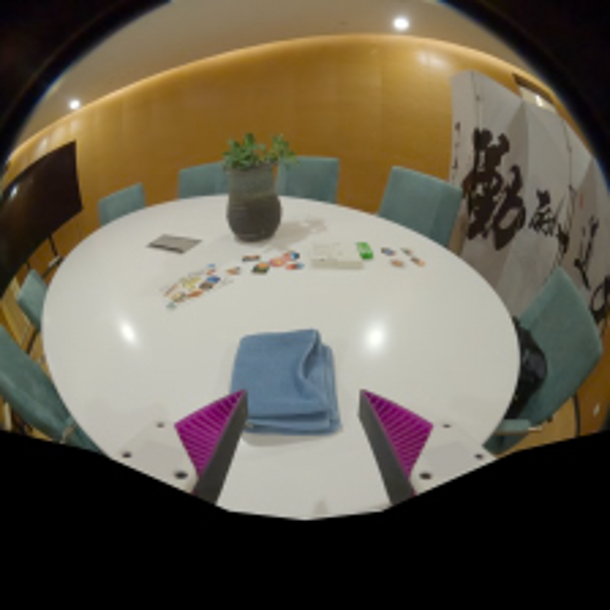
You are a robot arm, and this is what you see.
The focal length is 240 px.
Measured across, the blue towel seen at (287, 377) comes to 170 millimetres.
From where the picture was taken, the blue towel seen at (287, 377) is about 384 millimetres away.
